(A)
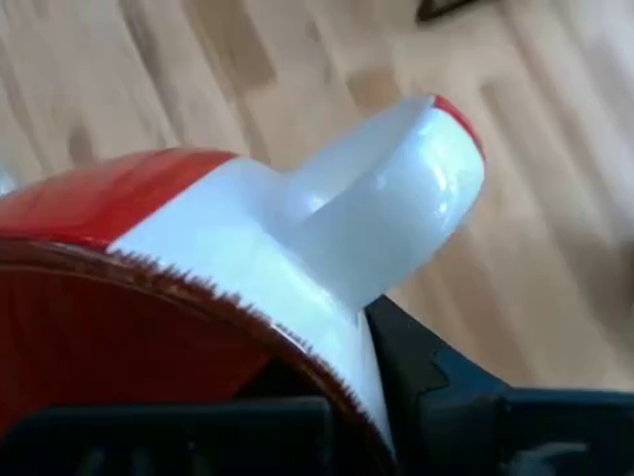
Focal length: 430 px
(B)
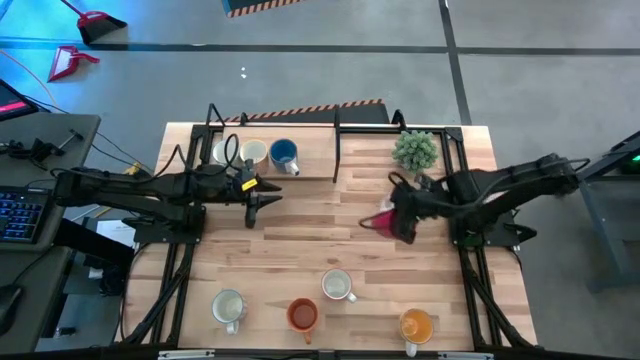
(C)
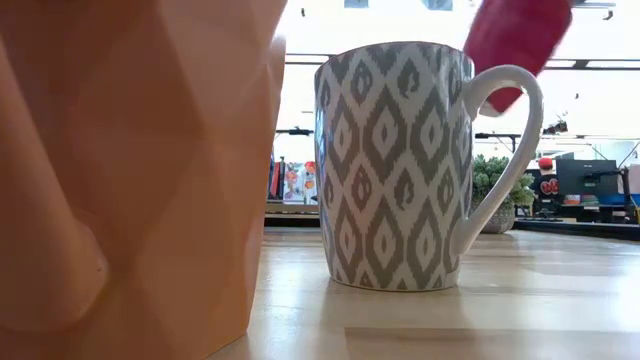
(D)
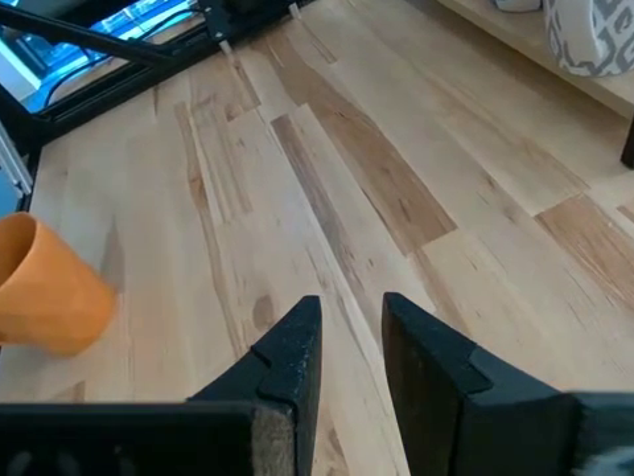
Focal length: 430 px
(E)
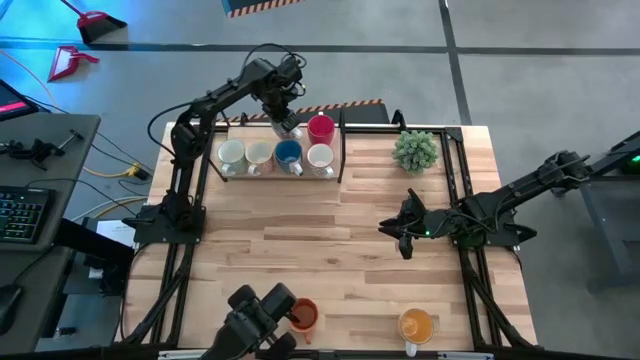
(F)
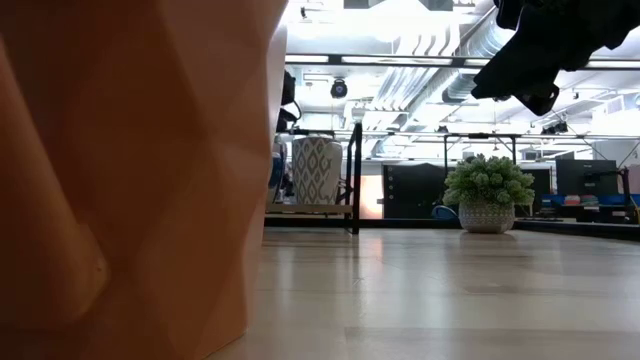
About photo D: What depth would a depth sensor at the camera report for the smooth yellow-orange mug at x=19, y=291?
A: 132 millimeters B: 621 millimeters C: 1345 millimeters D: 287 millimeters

D

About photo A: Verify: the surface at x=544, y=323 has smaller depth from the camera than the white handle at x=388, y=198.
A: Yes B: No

B

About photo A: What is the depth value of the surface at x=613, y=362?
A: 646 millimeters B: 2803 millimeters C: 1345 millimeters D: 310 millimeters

D

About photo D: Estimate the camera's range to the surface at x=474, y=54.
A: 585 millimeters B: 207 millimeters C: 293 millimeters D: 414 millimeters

D

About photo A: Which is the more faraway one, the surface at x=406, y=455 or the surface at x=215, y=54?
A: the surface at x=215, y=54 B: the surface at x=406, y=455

A

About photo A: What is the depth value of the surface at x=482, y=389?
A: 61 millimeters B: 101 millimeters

A

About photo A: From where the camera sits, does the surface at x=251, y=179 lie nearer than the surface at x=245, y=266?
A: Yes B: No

B

